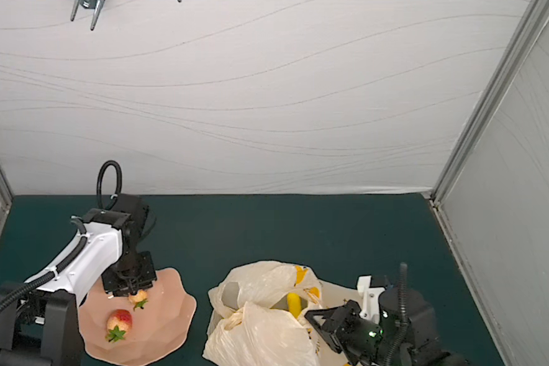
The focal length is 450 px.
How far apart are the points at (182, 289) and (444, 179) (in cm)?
77.9
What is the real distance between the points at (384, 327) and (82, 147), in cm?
85.4
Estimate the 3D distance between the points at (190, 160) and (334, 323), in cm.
65.4
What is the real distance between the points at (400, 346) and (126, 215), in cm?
44.1
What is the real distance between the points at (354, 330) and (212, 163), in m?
0.642
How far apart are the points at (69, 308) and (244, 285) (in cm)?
47.2
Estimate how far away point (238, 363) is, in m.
0.818
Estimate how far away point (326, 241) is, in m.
1.163
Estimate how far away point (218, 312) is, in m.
0.982
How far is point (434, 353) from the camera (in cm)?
61.6
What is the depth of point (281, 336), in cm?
78.0
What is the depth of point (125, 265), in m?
0.797
